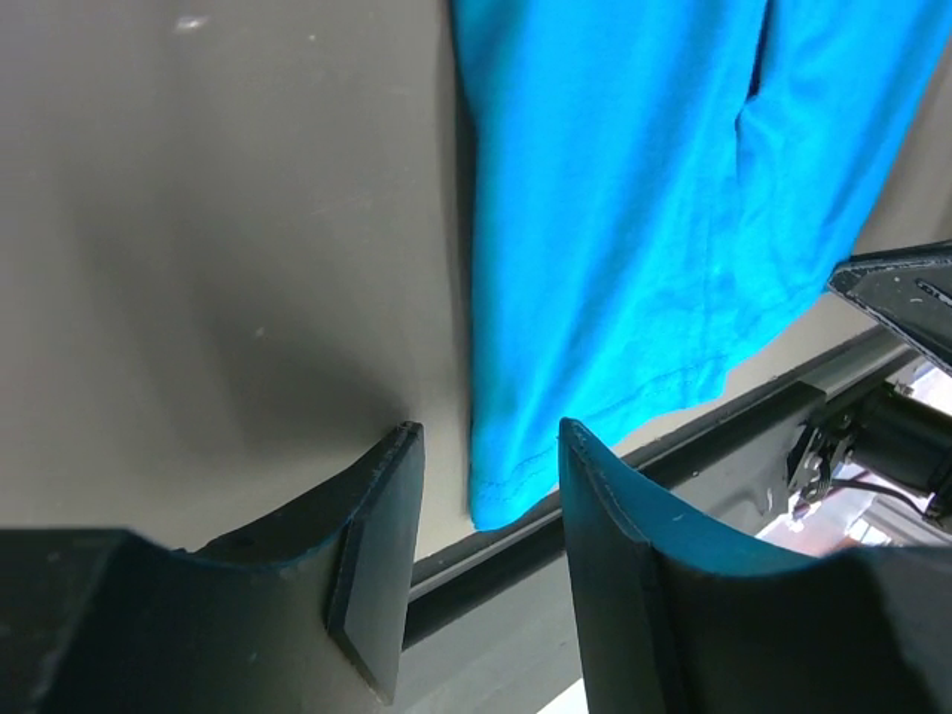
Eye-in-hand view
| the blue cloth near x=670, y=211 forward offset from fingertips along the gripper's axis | 0.060m |
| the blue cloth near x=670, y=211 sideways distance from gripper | 0.053m right |
